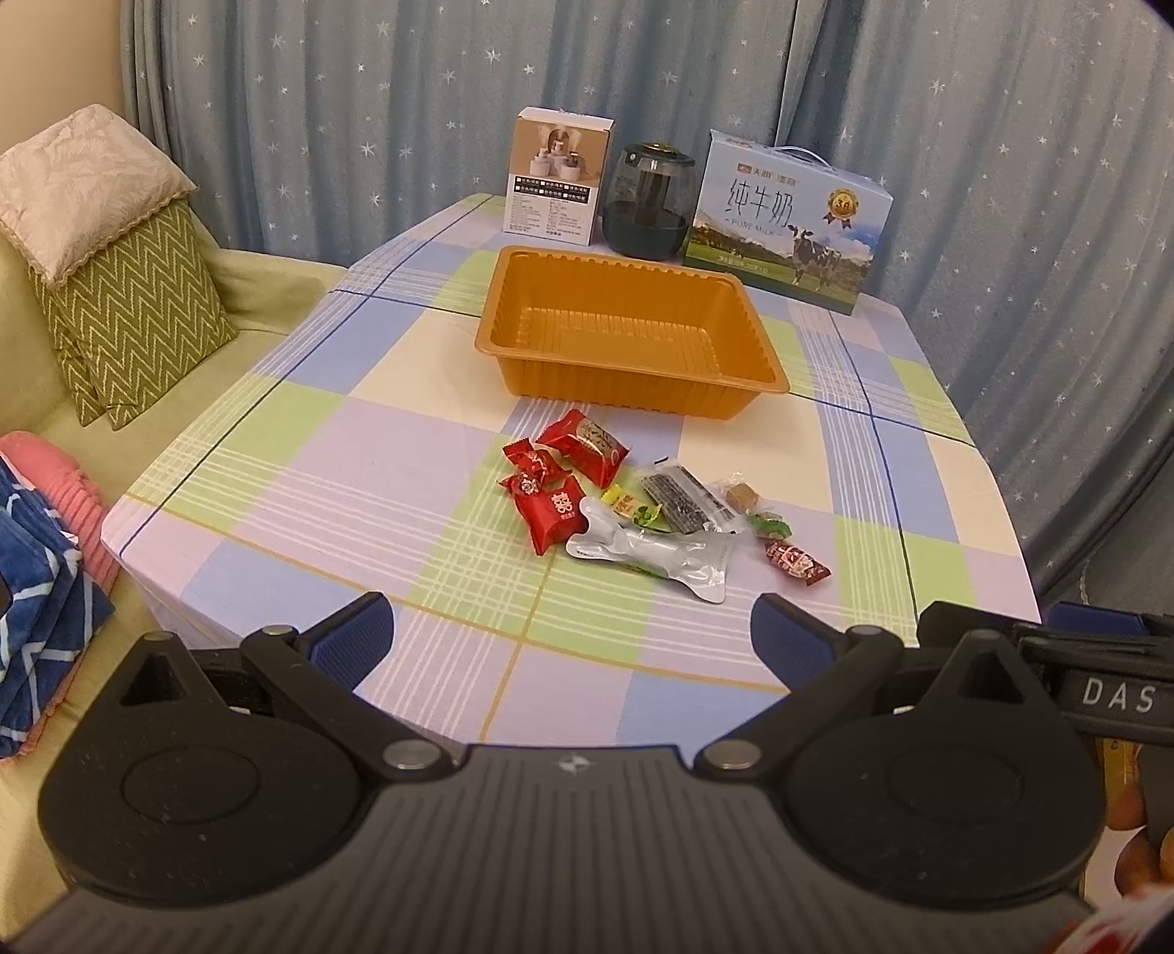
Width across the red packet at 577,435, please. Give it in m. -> 0.034
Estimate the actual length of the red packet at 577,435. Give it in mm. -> 62
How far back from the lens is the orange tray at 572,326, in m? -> 0.587
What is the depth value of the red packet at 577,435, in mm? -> 412
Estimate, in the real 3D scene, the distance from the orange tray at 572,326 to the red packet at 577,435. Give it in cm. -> 21.7
